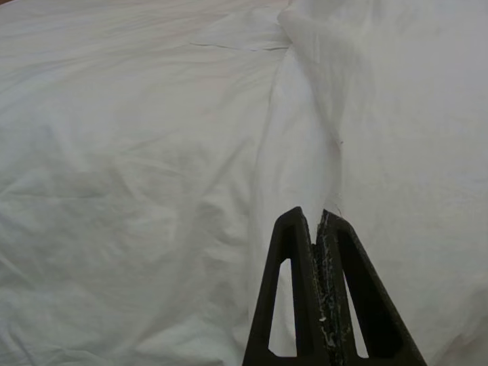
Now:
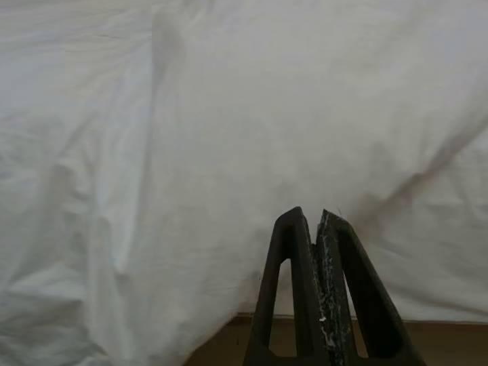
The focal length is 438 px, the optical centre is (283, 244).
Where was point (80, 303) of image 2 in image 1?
[219, 363]
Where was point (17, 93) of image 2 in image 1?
[144, 114]
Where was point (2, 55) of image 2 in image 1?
[110, 68]
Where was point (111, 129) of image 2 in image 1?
[270, 159]
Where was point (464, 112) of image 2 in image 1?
out of view
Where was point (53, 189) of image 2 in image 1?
[195, 231]
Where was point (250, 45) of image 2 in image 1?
[450, 61]
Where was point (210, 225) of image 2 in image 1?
[416, 282]
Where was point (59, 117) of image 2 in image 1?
[202, 144]
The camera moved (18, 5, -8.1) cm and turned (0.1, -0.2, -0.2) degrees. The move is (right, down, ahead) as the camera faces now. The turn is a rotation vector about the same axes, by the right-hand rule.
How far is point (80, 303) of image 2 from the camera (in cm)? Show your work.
In image 1: (219, 363)
Lens distortion: small
With the camera's turn undone = (219, 363) rotated by (-0.1, 0.2, 0.2) degrees = (220, 364)
Shift in x = 220 − 80 = 140 px
Pixels from centre = 220 − 283 = -63 px
Depth = (focal length × move right − pixels from centre × move ahead) / shift = (438 × 18 − (-63) × (-8.1)) / 140 = (7884 − 510.3) / 140 = 7373.7 / 140 = 52.7 cm
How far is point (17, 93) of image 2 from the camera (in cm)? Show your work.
In image 1: (144, 114)
Lens distortion: small
With the camera's turn undone = (144, 114) rotated by (-0.1, 0.2, 0.2) degrees = (146, 114)
Shift in x = 146 − 17 = 129 px
Pixels from centre = 146 − 283 = -137 px
Depth = (focal length × move right − pixels from centre × move ahead) / shift = (438 × 18 − (-137) × (-8.1)) / 129 = (7884 − 1109.7) / 129 = 6774.3 / 129 = 52.5 cm
